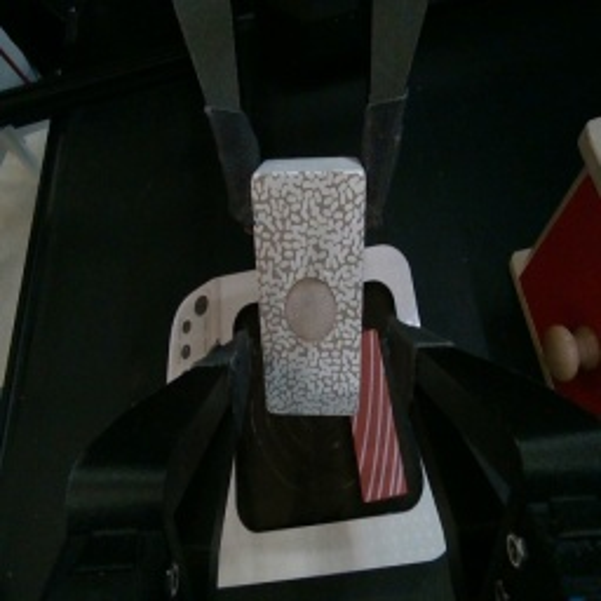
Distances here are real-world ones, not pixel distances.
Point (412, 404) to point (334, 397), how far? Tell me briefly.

It's about 0.032 m.

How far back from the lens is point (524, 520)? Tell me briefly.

Depth: 0.071 m.

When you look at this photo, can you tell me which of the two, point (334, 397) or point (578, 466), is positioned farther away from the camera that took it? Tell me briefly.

It's point (334, 397).

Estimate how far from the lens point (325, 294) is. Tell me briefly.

That's 0.133 m.

